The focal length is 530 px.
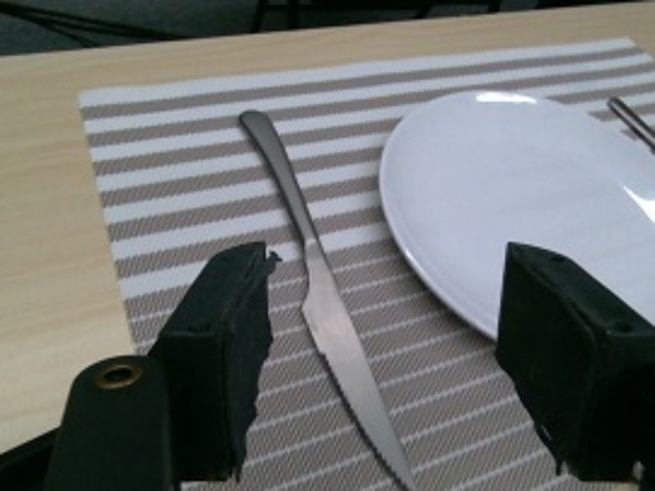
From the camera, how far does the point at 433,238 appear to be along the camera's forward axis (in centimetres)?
28.1

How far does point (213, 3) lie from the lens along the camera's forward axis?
157.2 cm

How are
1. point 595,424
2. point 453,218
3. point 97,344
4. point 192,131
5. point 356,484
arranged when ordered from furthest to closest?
point 192,131 > point 453,218 > point 97,344 > point 356,484 > point 595,424

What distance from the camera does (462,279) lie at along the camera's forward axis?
268 mm

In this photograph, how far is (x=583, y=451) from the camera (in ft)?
0.246

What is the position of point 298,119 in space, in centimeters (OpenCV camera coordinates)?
(-1.8, -7.9, 33.4)

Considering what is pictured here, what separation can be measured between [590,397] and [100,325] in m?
0.213

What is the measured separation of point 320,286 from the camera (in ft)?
0.852

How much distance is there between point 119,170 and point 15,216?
55 millimetres

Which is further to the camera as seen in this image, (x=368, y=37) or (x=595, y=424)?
(x=368, y=37)

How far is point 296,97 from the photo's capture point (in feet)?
1.139

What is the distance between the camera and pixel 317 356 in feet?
0.784

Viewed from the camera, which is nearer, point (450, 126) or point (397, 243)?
point (397, 243)

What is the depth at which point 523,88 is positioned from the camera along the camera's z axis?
0.393 metres

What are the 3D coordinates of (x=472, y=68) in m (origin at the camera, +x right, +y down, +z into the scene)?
(0.110, -0.134, 0.398)

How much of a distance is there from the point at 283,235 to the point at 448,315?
0.308 ft

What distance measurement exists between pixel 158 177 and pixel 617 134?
291 mm

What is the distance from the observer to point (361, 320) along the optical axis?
0.253 m

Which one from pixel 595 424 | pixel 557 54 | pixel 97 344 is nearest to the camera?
pixel 595 424

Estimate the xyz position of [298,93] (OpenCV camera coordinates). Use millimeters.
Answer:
(-19, -101, 351)

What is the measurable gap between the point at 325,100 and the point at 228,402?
0.300 m

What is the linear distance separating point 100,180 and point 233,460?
0.792 ft
